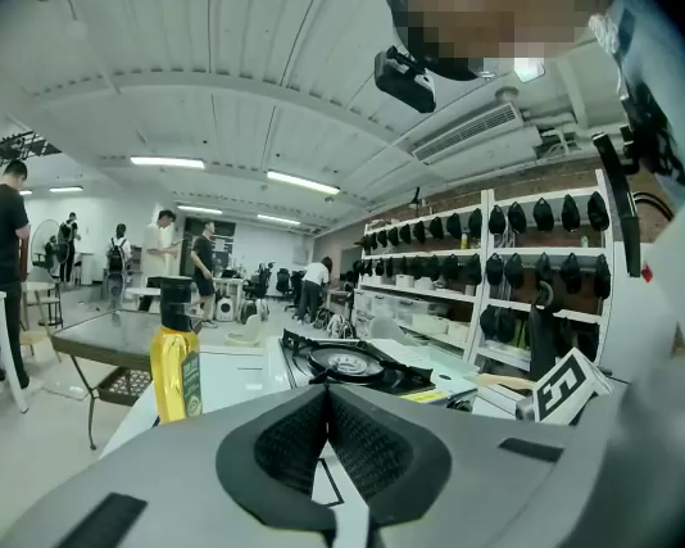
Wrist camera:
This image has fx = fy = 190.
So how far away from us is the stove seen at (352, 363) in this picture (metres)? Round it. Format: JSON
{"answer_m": 0.3}
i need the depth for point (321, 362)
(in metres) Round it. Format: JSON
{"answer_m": 0.3}
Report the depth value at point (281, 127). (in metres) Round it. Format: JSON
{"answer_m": 2.3}
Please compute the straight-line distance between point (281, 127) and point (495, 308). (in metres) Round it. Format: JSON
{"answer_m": 3.3}
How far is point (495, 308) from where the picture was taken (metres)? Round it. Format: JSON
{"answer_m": 1.5}
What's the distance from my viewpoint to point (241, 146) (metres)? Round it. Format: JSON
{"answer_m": 2.6}
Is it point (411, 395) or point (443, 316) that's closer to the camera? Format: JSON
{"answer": "point (411, 395)"}
